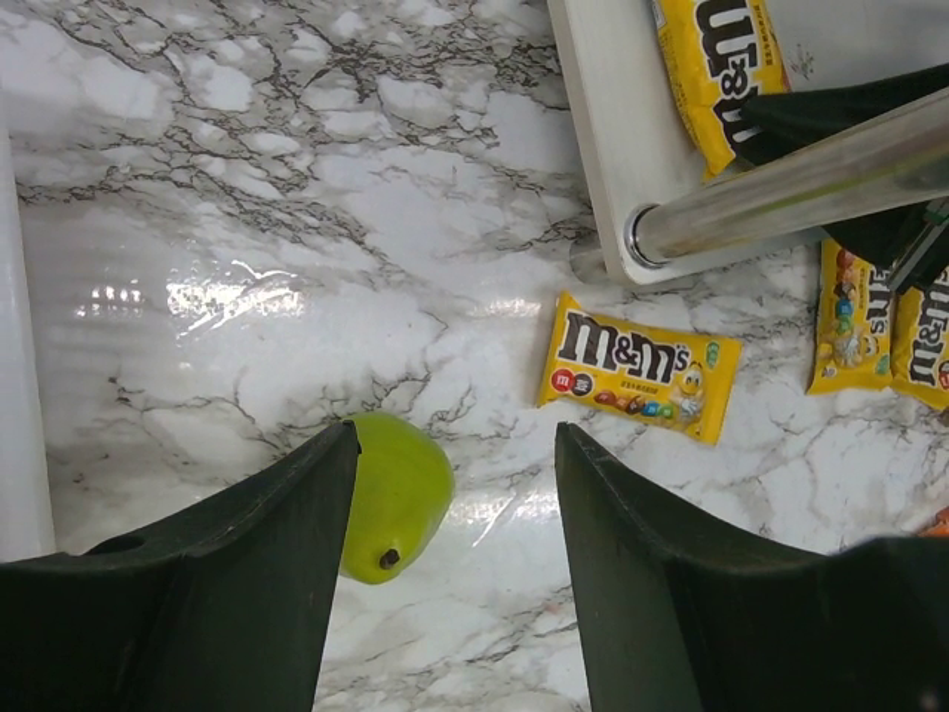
Which one, the yellow packet @ 660,377 or the green fruit @ 404,493, is not the rightmost of the two?
=> the green fruit
If the green fruit @ 404,493 is struck on the side facing away from the yellow packet @ 660,377, which way does it get knocked from the camera's view, left or right?
=> right
